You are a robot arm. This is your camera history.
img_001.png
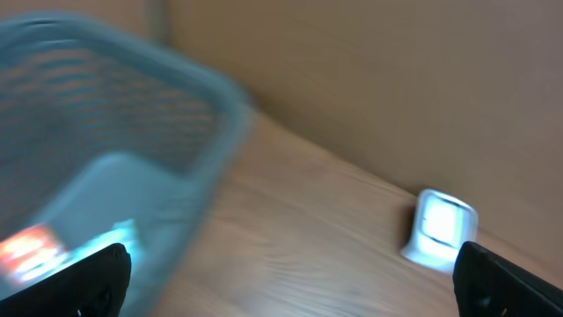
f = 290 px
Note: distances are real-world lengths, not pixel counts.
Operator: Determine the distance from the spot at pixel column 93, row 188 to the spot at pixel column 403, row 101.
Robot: About 55.4 cm.
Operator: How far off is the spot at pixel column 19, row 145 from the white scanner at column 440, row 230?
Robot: About 66.1 cm.
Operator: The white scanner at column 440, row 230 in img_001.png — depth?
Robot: About 51.4 cm.
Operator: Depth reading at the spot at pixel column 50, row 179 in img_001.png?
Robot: About 43.1 cm.
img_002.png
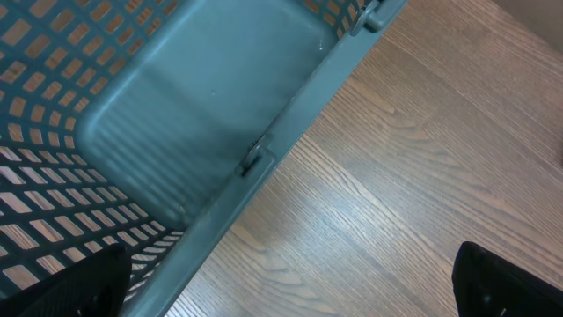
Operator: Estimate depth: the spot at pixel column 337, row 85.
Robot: About 15.4 cm.
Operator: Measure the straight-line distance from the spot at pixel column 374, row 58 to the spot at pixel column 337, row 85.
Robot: About 33.6 cm.
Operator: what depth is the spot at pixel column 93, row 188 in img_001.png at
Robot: About 48.2 cm.
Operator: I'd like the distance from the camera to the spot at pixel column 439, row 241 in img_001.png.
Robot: About 51.0 cm.
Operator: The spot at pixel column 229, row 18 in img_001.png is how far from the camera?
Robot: About 55.3 cm.
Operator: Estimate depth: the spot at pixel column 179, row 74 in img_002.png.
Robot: About 41.2 cm.
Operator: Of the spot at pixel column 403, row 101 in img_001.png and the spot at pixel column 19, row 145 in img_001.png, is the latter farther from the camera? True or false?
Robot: False.
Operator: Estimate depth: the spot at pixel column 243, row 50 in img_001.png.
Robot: About 59.6 cm.
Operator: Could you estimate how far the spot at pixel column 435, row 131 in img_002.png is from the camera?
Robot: About 43.4 cm.
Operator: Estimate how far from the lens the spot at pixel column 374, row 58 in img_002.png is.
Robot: About 44.7 cm.
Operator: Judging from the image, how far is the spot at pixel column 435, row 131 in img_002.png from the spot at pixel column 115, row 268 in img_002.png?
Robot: About 45.5 cm.
